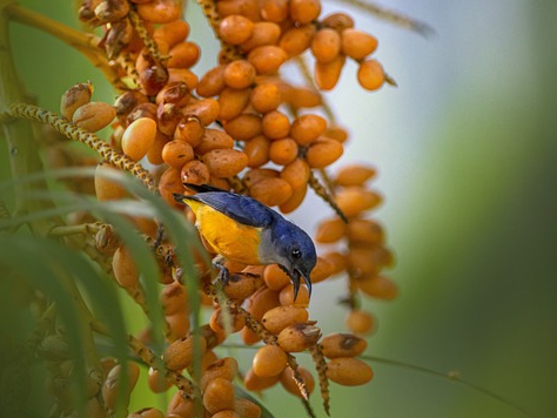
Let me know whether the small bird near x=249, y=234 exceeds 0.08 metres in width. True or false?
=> false
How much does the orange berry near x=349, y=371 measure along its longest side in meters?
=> 0.021
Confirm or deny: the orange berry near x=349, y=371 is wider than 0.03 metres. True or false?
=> false
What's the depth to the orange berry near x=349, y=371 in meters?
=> 0.721
